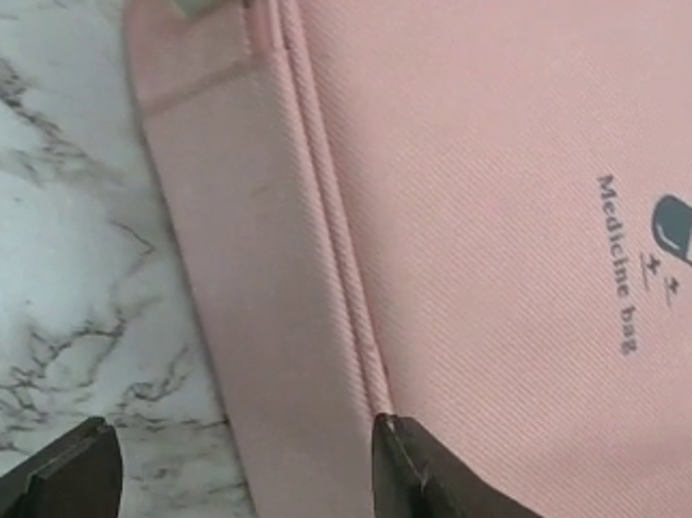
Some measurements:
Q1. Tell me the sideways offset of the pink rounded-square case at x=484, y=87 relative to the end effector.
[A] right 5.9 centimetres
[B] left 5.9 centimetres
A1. [A]

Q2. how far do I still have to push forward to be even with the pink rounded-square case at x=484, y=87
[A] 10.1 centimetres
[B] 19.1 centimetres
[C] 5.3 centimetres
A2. [A]

